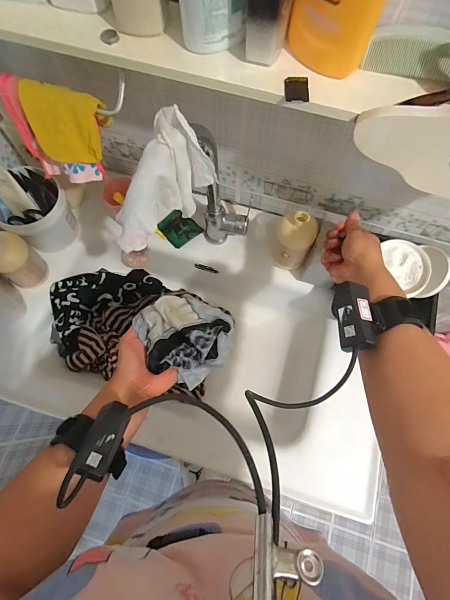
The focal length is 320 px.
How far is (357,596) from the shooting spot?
20.2 centimetres

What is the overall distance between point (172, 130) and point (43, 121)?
18.5 centimetres

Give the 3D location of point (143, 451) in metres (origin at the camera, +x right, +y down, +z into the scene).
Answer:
(-0.139, 0.259, 0.544)

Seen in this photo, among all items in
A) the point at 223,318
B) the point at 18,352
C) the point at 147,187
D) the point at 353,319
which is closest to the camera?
the point at 353,319

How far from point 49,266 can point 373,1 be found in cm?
63.7

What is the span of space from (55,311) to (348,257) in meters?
0.57

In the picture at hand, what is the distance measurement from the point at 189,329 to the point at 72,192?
45.1 cm

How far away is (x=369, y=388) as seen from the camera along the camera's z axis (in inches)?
12.94

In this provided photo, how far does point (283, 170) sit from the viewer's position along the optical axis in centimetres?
54.6

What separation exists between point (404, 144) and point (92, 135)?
16.75 inches

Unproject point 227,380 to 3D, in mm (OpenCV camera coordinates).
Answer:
(6, 185, 732)

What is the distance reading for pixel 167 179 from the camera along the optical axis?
36.9 centimetres

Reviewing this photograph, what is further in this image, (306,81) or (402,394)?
(306,81)

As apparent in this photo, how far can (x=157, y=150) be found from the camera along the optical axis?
351 mm

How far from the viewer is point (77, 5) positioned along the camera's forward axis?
0.34 metres

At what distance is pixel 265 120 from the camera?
1.526 ft

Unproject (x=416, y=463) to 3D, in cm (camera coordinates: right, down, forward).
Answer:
(15.4, 13.2, 25.6)

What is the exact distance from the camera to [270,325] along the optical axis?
2.427ft

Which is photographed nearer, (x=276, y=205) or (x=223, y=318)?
(x=223, y=318)

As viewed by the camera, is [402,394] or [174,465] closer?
[402,394]

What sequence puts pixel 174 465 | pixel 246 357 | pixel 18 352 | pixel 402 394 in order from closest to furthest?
pixel 402 394
pixel 174 465
pixel 18 352
pixel 246 357

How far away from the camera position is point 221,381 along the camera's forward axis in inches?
28.92

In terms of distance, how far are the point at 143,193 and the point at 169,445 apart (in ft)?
1.38
